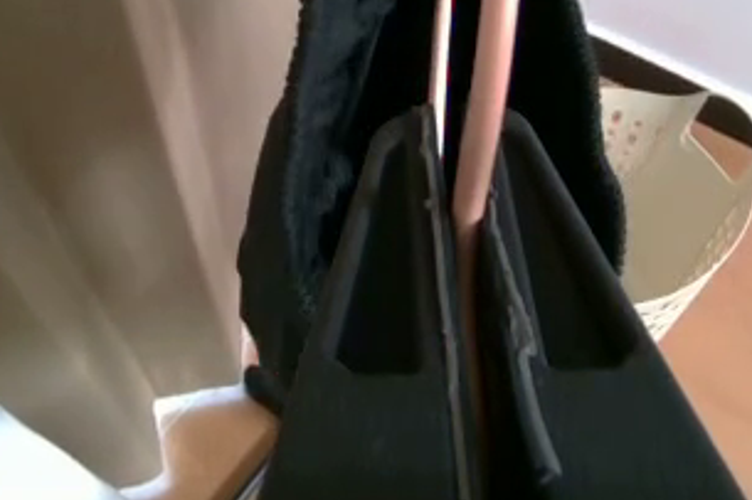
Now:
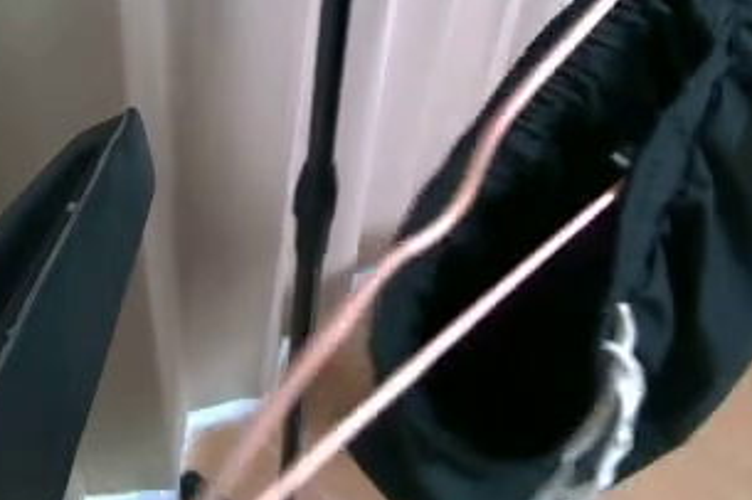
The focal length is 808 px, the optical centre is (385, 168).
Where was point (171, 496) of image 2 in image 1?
[236, 391]
